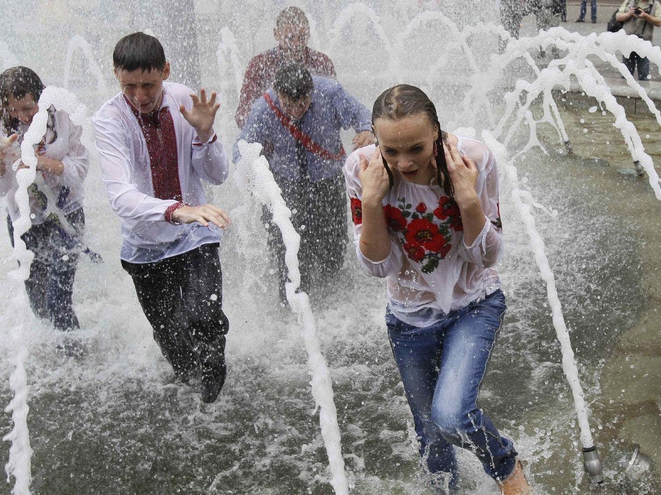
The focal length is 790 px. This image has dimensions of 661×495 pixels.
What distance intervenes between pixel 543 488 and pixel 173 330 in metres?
1.81

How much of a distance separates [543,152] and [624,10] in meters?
2.93

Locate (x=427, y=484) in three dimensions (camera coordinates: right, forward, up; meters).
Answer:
(0.37, 3.00, -0.90)

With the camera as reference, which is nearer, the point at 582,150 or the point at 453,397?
the point at 453,397

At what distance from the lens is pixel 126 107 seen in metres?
3.32

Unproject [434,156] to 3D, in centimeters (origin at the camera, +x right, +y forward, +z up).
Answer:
(31, 237, 27)

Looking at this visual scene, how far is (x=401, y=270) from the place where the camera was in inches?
102

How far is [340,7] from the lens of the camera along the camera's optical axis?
41.8ft

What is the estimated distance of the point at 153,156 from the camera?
3.39m

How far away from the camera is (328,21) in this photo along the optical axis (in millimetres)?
12461

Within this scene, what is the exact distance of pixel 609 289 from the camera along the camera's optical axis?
4773 mm

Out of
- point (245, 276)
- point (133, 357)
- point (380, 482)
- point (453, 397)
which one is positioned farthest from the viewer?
point (245, 276)

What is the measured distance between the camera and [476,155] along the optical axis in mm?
2428

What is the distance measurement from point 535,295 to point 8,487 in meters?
3.09

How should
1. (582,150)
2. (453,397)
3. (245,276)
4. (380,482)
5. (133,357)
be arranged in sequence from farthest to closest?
(582,150), (245,276), (133,357), (380,482), (453,397)

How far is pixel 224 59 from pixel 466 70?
4553mm

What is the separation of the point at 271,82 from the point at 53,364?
2241mm

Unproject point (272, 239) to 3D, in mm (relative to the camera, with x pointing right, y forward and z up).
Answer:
(-373, 5070, 50)

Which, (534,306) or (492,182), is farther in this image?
(534,306)

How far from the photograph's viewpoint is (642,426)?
334 cm

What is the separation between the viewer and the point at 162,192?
3.45 meters

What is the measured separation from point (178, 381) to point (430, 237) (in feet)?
6.50

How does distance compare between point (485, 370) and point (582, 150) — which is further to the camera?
point (582, 150)
